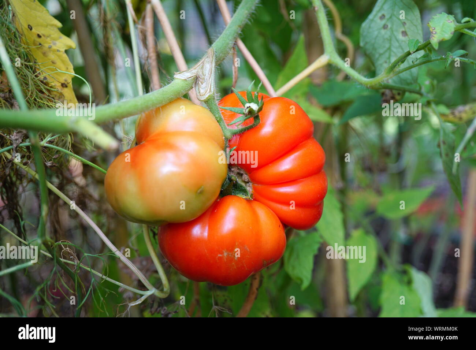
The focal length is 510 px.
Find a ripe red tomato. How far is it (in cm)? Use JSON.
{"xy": [282, 160], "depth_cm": 32.7}
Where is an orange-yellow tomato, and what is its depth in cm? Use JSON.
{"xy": [169, 166], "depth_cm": 27.3}
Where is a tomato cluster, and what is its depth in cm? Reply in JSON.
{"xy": [203, 175], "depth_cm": 28.1}
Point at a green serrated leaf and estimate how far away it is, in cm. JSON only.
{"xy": [450, 159], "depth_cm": 40.4}
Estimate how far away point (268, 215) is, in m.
0.32
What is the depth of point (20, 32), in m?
0.36
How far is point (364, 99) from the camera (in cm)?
45.3
